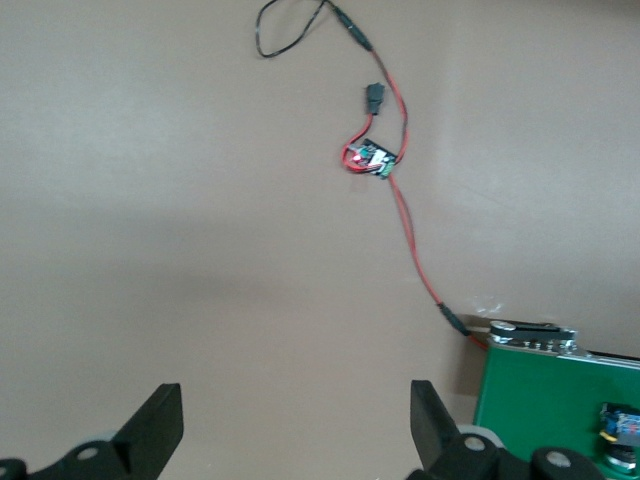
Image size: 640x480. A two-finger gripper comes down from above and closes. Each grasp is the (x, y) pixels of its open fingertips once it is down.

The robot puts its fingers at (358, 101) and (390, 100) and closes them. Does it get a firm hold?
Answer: Yes

